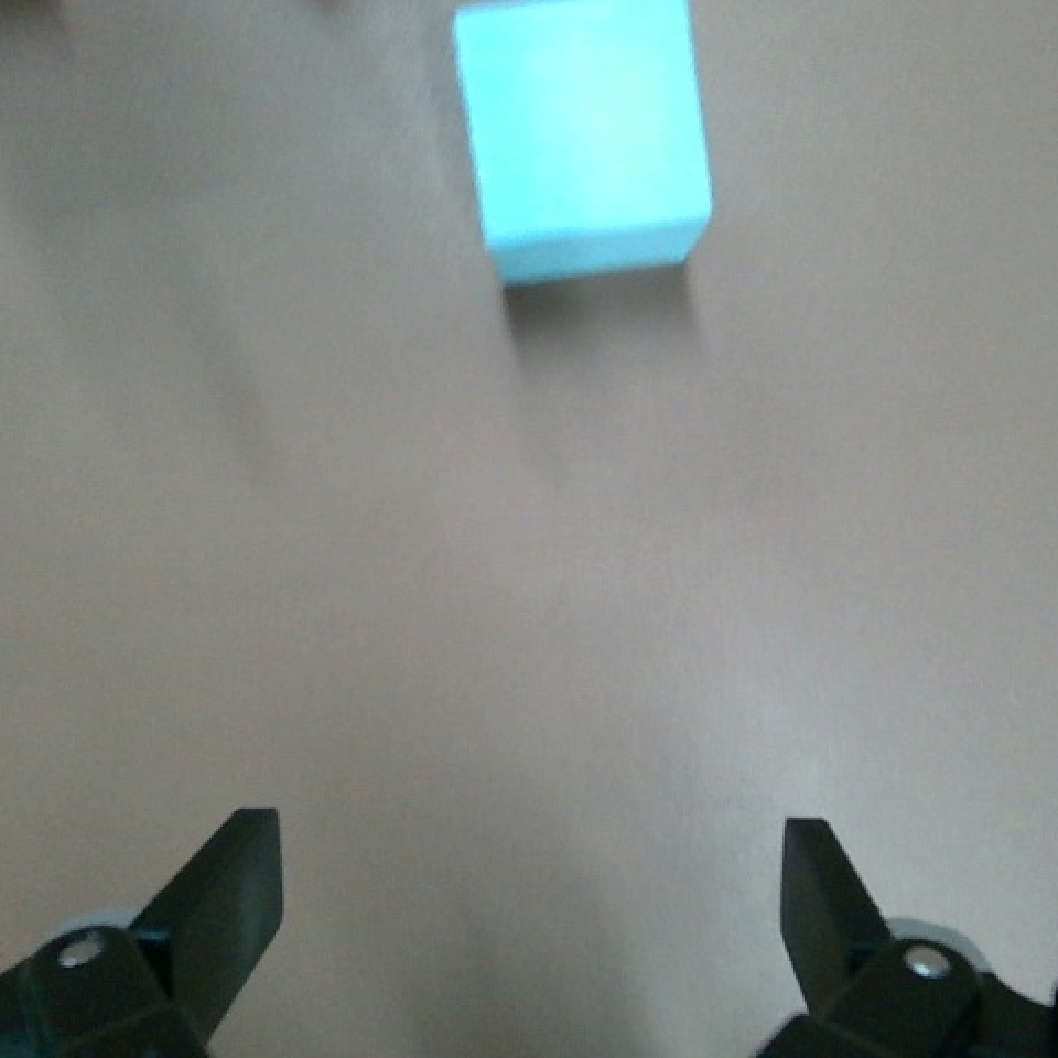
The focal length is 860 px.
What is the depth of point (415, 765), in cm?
30.5
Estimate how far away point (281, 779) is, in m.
0.30
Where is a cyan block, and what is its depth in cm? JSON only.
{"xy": [583, 100], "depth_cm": 22.1}
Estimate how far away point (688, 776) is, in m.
0.31
